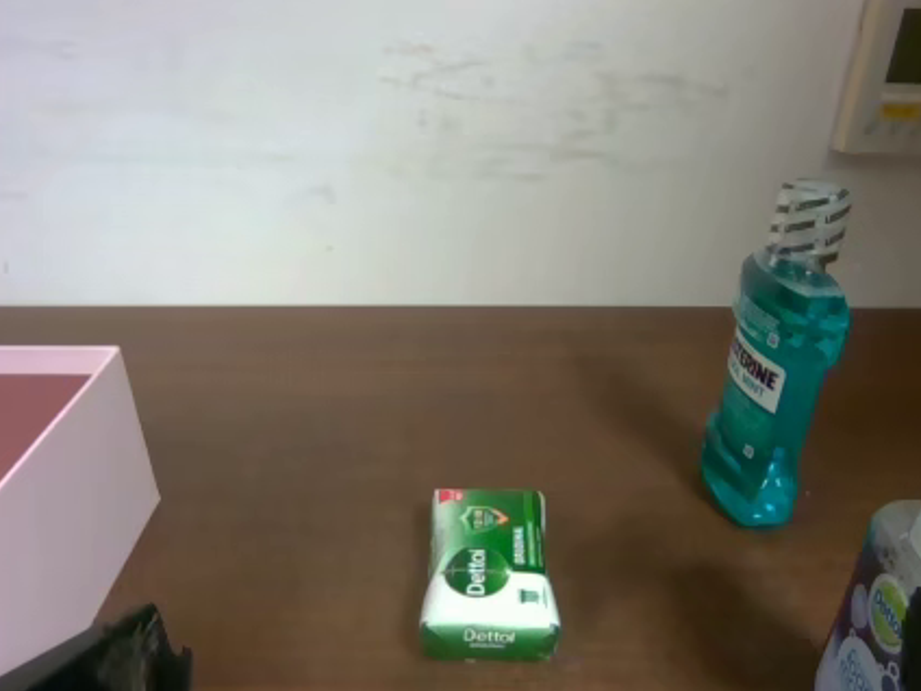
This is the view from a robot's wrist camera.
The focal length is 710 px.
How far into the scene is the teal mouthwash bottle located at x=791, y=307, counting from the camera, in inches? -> approximately 13 inches
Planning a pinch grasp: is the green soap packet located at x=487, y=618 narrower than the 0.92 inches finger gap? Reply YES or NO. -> NO
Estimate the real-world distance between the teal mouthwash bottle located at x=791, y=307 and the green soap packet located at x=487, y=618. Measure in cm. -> approximately 20 centimeters
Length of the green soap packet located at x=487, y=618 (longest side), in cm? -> approximately 8 centimeters
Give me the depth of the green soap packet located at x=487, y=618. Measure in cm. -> approximately 29 centimeters
